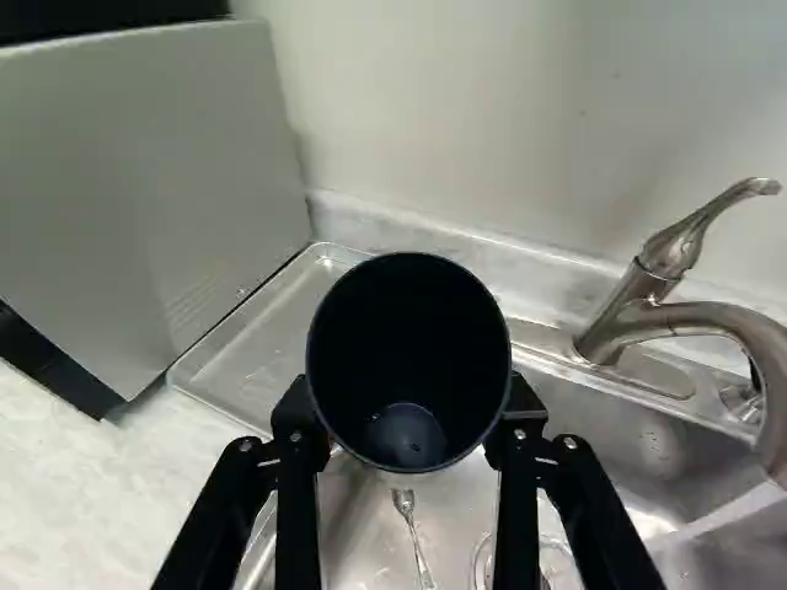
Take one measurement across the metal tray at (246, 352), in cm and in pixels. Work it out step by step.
True size ≈ 27.0 cm
Edge pixels: (216, 409), (302, 251)
Size in pixels = √((302 − 216)² + (409 − 251)²) = 180 px
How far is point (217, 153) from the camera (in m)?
0.32
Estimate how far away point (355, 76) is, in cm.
38.4
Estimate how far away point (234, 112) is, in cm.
32.0
